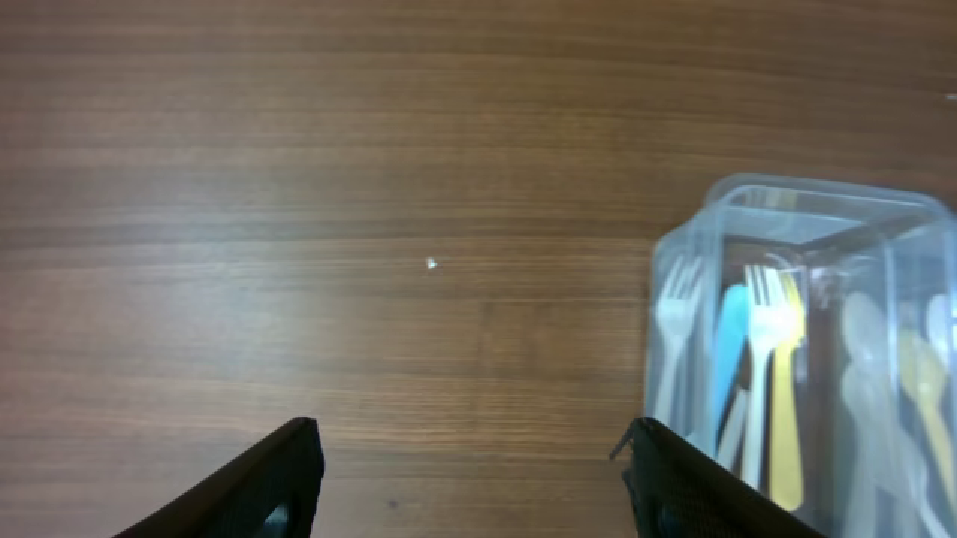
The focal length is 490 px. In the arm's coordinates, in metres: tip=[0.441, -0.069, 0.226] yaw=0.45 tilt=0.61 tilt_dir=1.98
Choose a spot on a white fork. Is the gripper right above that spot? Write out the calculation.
White fork: pixel (769, 326)
Spot straight below the gripper: (466, 373)
Gap right in the picture: about 0.214 m
Gap up in the picture: about 0.034 m
Picture right, in the arm's axes = (cos(yaw), sin(yaw)) = (cos(0.45), sin(0.45)) = (0.900, 0.435)
Picture up, in the arm's axes = (-sin(yaw), cos(yaw)) = (-0.435, 0.900)
Move = gap right * picture right + gap up * picture up = 0.214 * (0.900, 0.435) + 0.034 * (-0.435, 0.900) = (0.178, 0.124) m
Goal = tip + move = (0.441, -0.069) + (0.178, 0.124) = (0.619, 0.055) m
Distance to move = sqrt(0.178^2 + 0.124^2) = 0.217 m
Lined up (within 0.02 m)? 0.217 >= 0.02, so no
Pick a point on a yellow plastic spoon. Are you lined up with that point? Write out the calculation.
Yellow plastic spoon: pixel (921, 368)
Spot straight below the gripper: (466, 373)
Gap right in the picture: about 0.324 m
Gap up in the picture: about 0.006 m
Picture right, in the arm's axes = (cos(yaw), sin(yaw)) = (cos(0.45), sin(0.45)) = (0.900, 0.435)
Picture up, in the arm's axes = (-sin(yaw), cos(yaw)) = (-0.435, 0.900)
Move = gap right * picture right + gap up * picture up = 0.324 * (0.900, 0.435) + 0.006 * (-0.435, 0.900) = (0.289, 0.146) m
Goal = tip + move = (0.441, -0.069) + (0.289, 0.146) = (0.730, 0.077) m
Distance to move = sqrt(0.289^2 + 0.146^2) = 0.324 m
Lined up (within 0.02 m)? 0.324 >= 0.02, so no
